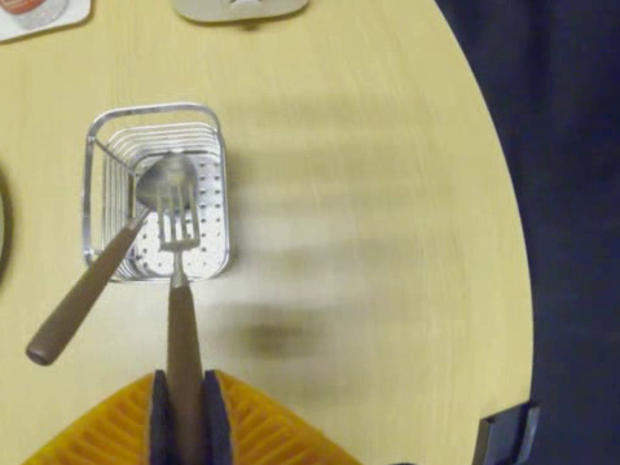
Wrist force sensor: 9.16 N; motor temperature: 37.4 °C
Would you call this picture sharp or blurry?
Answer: Blurry
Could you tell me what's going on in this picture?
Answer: An orange gripper holds a wooden-handled fork over a wire basket with a spoon in it, on a pale wooden table.
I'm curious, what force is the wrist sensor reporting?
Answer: 9.16 N
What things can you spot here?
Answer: Fork, spoon, wire basket, table, orange gripper
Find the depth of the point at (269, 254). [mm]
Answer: Around 294mm
